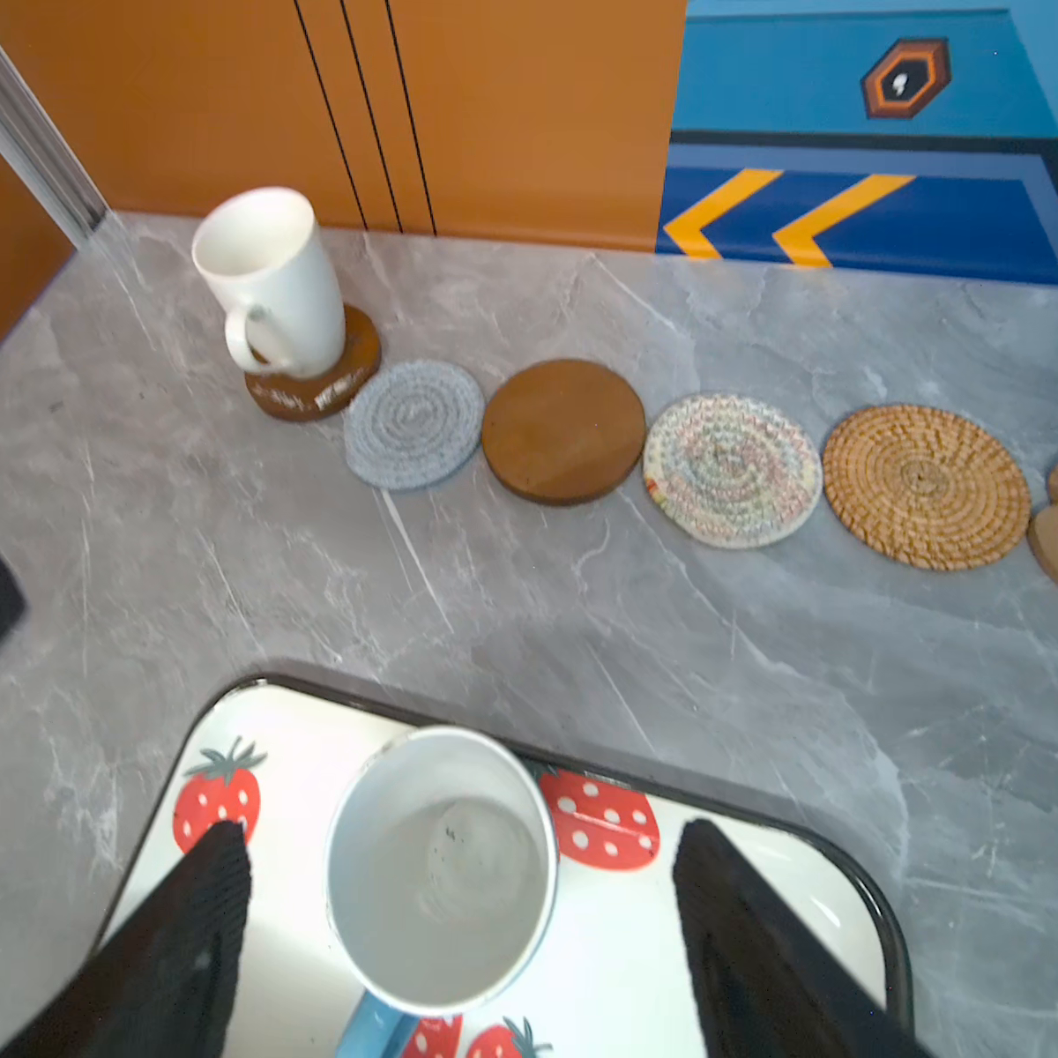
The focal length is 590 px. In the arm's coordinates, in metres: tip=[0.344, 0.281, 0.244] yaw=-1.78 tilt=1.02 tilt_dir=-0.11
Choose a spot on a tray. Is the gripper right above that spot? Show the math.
Tray: pixel (605, 997)
Going straight down, the gripper lands at: (545, 881)
Error right in the picture ≈ 0.023 m
Error up in the picture ≈ -0.042 m
Picture right, in the arm's axes = (cos(yaw), sin(yaw)) = (cos(-1.78), sin(-1.78)) = (-0.208, -0.978)
Picture up, in the arm's axes = (-sin(yaw), cos(yaw)) = (0.978, -0.208)
Move = error right × picture right + error up × picture up = 0.023 × (-0.208, -0.978) + (-0.042) × (0.978, -0.208) = (-0.046, -0.014) m
Target = tip + move = (0.344, 0.281) + (-0.046, -0.014) = (0.298, 0.267) m
Length of the move = √((-0.046)² + (-0.014)²) = 0.048 m
Lined up (within 0.02 m)? 0.048 ≥ 0.02, so no
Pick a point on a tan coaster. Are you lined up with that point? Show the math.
Tan coaster: pixel (927, 490)
Going straight down, the gripper lands at: (545, 881)
Error right in the picture ≈ 0.238 m
Error up in the picture ≈ 0.182 m
Picture right, in the arm's axes = (cos(yaw), sin(yaw)) = (cos(-1.78), sin(-1.78)) = (-0.208, -0.978)
Picture up, in the arm's axes = (-sin(yaw), cos(yaw)) = (0.978, -0.208)
Move = error right × picture right + error up × picture up = 0.238 × (-0.208, -0.978) + 0.182 × (0.978, -0.208) = (0.128, -0.271) m
Target = tip + move = (0.344, 0.281) + (0.128, -0.271) = (0.472, 0.010) m
Length of the move = √(0.128² + (-0.271)²) = 0.300 m
Lined up (within 0.02 m)? 0.300 ≥ 0.02, so no
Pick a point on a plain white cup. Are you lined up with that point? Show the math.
Plain white cup: pixel (257, 233)
Going straight down, the gripper lands at: (545, 881)
Error right in the picture ≈ -0.166 m
Error up in the picture ≈ 0.367 m
Picture right, in the arm's axes = (cos(yaw), sin(yaw)) = (cos(-1.78), sin(-1.78)) = (-0.208, -0.978)
Picture up, in the arm's axes = (-sin(yaw), cos(yaw)) = (0.978, -0.208)
Move = error right × picture right + error up × picture up = -0.166 × (-0.208, -0.978) + 0.367 × (0.978, -0.208) = (0.393, 0.086) m
Target = tip + move = (0.344, 0.281) + (0.393, 0.086) = (0.737, 0.367) m
Length of the move = √(0.393² + 0.086²) = 0.402 m
Lined up (within 0.02 m)? 0.402 ≥ 0.02, so no
